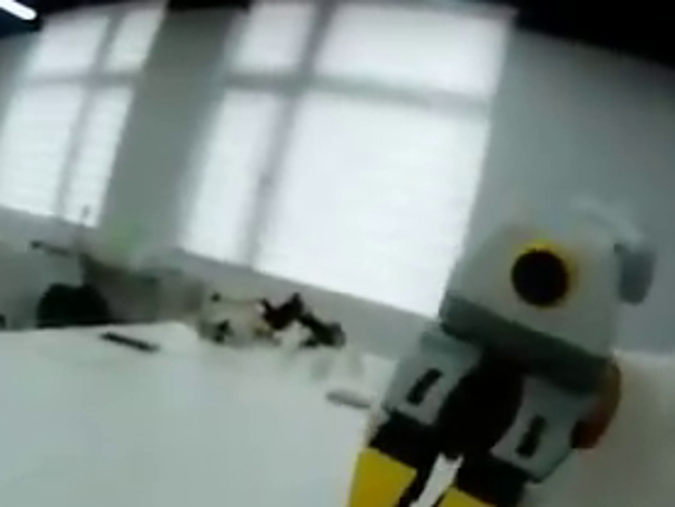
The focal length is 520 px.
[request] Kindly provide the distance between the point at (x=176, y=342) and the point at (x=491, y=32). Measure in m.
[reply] 2.17 metres
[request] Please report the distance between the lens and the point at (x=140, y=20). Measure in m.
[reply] 3.21 metres
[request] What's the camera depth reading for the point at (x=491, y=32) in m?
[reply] 2.49 metres
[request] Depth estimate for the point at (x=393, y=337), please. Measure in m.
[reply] 2.52 metres
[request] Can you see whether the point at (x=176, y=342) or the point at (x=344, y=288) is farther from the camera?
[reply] the point at (x=344, y=288)
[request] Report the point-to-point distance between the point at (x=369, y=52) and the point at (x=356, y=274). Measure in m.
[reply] 1.22 metres
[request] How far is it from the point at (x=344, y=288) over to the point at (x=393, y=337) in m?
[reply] 0.35 metres
